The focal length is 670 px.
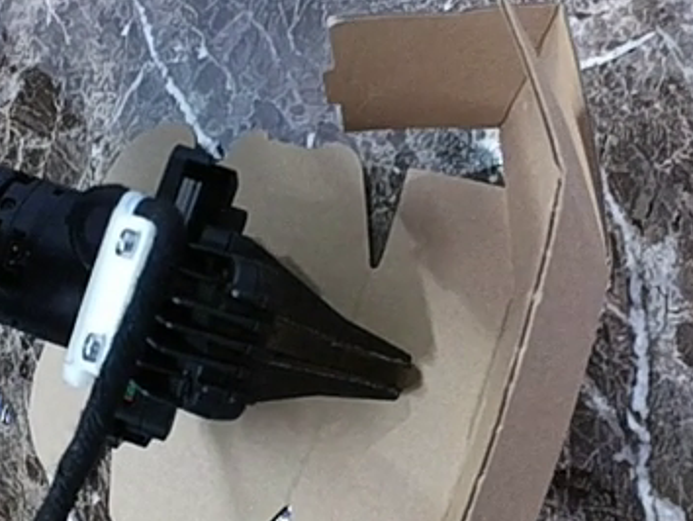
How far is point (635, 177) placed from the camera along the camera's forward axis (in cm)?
23.7

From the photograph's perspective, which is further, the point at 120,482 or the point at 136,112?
the point at 136,112

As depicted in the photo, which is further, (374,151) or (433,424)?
(374,151)

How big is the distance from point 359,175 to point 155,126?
0.126 meters

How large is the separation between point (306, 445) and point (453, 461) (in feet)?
0.197

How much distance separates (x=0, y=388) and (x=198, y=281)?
26.3 centimetres

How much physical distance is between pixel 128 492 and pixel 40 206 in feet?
0.491

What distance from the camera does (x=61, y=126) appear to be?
0.377m

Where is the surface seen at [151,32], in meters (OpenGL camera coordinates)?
(-0.112, 0.134, -0.366)

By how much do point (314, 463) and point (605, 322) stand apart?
0.123m

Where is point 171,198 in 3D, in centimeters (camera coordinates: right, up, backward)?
(-5.5, 2.0, -20.7)

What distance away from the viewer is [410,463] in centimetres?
24.1

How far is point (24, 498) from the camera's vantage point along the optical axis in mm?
312

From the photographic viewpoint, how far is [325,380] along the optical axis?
22.5 centimetres

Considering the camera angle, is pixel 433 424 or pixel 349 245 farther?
pixel 349 245

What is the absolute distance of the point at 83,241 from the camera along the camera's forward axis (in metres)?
0.199

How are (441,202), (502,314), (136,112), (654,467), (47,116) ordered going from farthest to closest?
(47,116) → (136,112) → (441,202) → (502,314) → (654,467)

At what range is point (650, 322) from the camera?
0.727 ft

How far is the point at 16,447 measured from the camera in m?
0.323

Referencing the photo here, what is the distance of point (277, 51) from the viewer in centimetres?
32.2

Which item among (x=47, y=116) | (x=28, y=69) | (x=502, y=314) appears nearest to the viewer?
(x=502, y=314)

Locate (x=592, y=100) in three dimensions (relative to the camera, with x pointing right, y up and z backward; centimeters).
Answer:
(9.9, 6.3, -25.1)

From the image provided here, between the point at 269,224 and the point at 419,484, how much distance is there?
130mm
